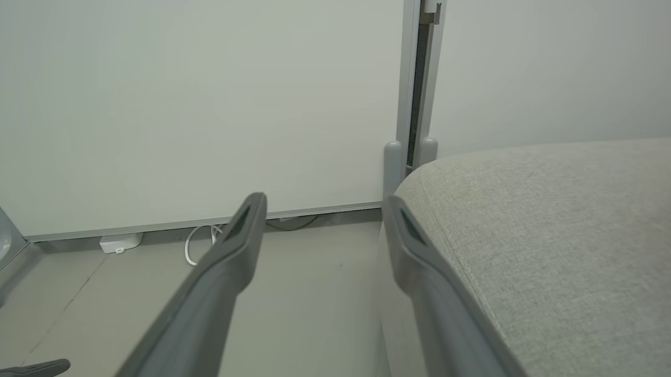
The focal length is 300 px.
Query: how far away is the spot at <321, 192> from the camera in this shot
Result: Seen from the camera, the spot at <321, 192> lies at a depth of 27.9 inches.
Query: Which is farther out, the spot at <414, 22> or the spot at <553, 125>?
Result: Between the spot at <414, 22> and the spot at <553, 125>, the greater distance from the camera belongs to the spot at <553, 125>.
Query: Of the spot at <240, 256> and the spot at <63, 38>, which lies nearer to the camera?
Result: Of the spot at <63, 38> and the spot at <240, 256>, the one nearer the lens is the spot at <240, 256>.
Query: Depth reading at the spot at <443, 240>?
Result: Measured from the camera, the spot at <443, 240> is 10.5 inches away.
